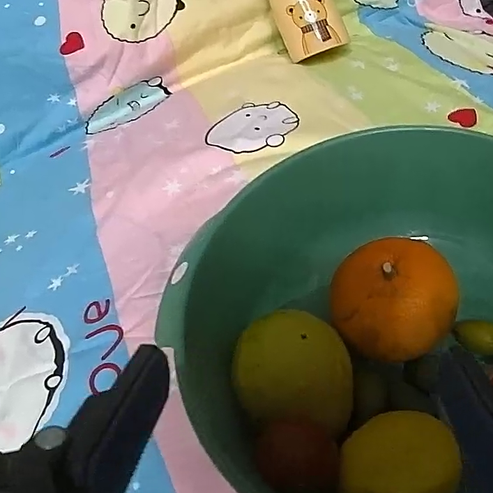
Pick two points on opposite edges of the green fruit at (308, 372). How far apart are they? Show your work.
Actual span ≈ 5.3 cm
Edges: (233, 359), (352, 380)
Apparent span = √((352 − 233)² + (380 − 359)²) = 121 px
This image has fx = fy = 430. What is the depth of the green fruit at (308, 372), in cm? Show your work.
Distance from the camera = focal length × actual span ÷ apparent span = 430 × 5.3 ÷ 121 = 18.8 cm
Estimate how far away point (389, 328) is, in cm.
19.0
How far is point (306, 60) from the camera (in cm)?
44.2
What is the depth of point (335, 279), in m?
0.209
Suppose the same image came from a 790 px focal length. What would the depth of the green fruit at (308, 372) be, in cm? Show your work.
Distance from the camera = focal length × actual span ÷ apparent span = 790 × 5.3 ÷ 121 = 34.6 cm
